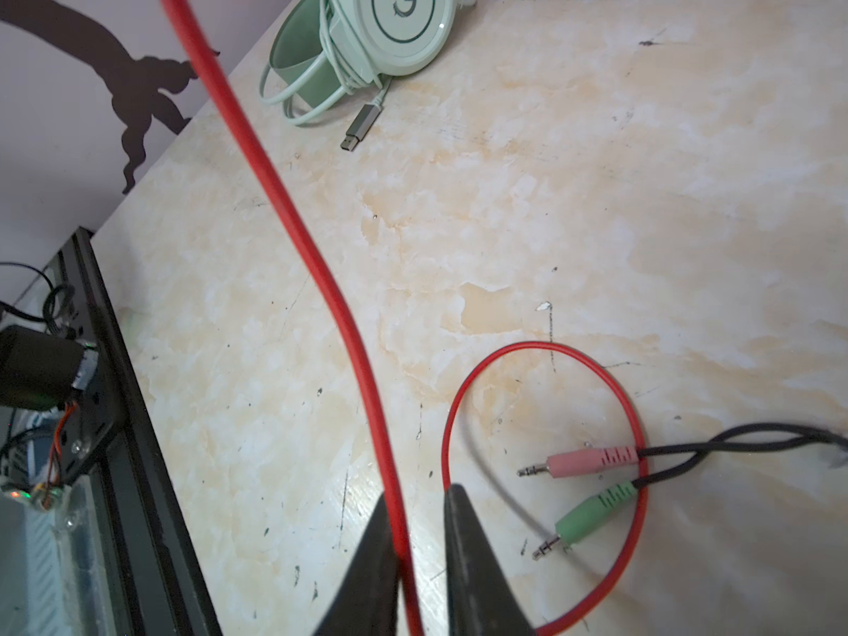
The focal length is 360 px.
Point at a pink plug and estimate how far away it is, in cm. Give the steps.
Pixel: (592, 460)
Opposite edges: (520, 469), (637, 455)
Size in pixels = √((637 - 520)² + (469 - 455)²) = 118 px
Real size ≈ 4.8 cm
Distance from the camera = focal length · real size / size in pixels = 360 · 4.8 / 118 = 14.6 cm
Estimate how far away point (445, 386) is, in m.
0.194
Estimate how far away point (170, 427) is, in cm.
27.5
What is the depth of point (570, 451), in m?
0.157
